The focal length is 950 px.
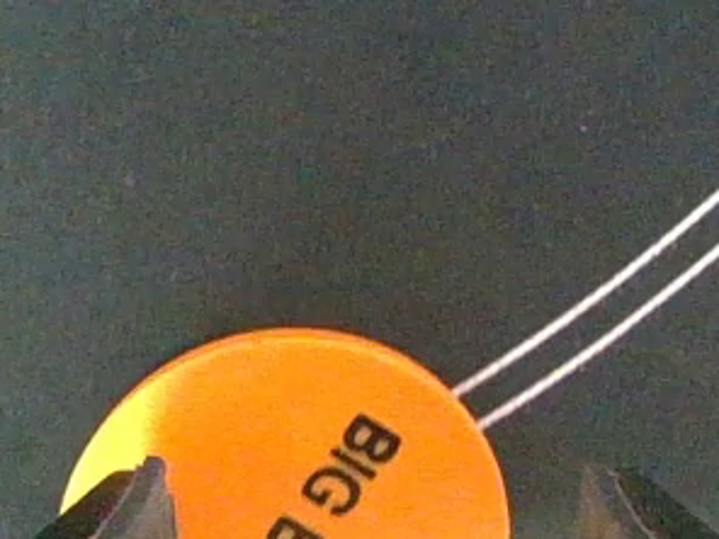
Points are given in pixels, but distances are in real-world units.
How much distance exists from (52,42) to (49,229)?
0.02 m

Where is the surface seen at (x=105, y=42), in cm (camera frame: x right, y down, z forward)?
(-2.5, -2.2, 9.2)

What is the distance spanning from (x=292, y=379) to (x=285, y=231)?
0.051 ft

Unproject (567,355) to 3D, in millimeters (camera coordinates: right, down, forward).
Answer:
(23, 9, 107)

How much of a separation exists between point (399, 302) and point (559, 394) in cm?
2.1

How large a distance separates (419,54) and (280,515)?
5.1cm

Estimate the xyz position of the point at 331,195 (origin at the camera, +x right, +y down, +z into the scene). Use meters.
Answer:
(-0.003, -0.008, 0.099)

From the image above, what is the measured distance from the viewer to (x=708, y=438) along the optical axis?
0.367ft

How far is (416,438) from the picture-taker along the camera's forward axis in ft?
0.34

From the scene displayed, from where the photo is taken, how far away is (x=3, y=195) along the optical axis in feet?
0.31

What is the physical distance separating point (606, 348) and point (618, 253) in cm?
1.1

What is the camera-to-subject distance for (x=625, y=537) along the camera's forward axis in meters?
0.08

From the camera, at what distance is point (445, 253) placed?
0.335 feet

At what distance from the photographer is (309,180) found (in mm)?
98

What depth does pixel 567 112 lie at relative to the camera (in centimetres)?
10.0

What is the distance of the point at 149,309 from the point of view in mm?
100

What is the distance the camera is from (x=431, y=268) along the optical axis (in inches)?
4.03

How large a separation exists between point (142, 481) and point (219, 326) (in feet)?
0.06
